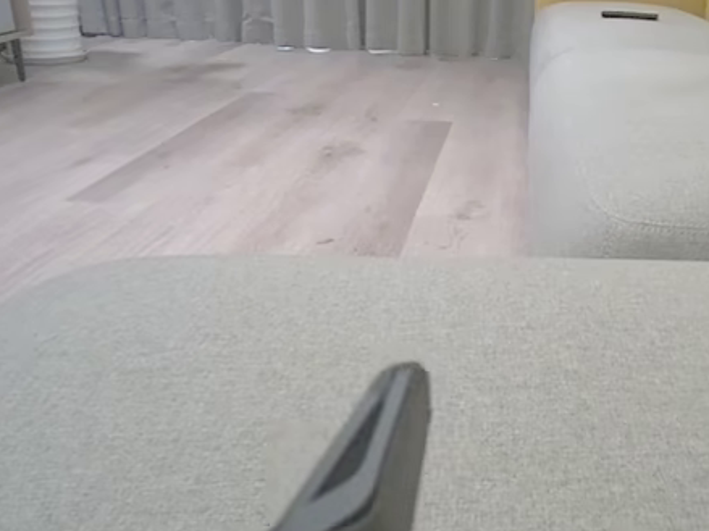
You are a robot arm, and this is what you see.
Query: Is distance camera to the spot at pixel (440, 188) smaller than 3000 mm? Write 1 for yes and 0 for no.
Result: 1
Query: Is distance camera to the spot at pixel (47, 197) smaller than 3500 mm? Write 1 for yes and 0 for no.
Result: 1
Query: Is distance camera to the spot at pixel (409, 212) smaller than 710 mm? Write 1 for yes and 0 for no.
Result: 0
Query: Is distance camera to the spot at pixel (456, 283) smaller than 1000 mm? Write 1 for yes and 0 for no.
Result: 1
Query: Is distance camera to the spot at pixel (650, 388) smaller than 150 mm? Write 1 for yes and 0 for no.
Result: 0
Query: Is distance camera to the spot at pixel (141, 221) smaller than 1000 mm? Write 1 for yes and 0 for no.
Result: 0
